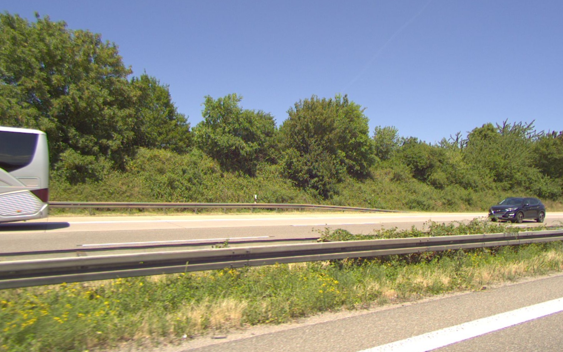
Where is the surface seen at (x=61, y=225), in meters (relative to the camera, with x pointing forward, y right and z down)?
(14.70, -8.53, 1.85)

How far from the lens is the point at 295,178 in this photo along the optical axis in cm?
3361

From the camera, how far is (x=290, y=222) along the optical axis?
721 inches

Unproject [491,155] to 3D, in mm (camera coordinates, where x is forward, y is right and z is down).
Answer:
(52513, 29045, -2700)

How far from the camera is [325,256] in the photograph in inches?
249

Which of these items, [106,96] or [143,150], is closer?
[106,96]

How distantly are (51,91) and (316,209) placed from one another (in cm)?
2111

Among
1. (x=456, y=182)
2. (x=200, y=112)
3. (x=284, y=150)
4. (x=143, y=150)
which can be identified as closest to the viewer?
(x=143, y=150)

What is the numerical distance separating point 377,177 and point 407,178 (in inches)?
156

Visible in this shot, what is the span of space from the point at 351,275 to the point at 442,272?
2.06 m

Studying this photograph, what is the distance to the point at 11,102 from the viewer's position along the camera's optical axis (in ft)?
76.3

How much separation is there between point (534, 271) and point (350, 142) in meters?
32.4

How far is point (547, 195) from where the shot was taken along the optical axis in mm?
55574

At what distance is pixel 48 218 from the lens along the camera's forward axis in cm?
1379

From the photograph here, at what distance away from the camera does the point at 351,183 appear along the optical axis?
121 ft

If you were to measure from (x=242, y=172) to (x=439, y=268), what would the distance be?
85.5ft

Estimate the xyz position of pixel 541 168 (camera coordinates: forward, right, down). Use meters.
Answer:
(57.19, 39.22, -1.05)

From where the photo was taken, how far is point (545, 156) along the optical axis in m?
57.5

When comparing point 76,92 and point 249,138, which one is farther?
point 249,138

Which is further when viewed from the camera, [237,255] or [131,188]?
[131,188]

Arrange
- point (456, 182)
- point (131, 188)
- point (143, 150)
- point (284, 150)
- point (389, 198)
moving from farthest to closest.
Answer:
point (456, 182) → point (389, 198) → point (284, 150) → point (143, 150) → point (131, 188)

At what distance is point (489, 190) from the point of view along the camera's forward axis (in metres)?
47.8

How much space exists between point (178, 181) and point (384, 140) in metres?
51.2
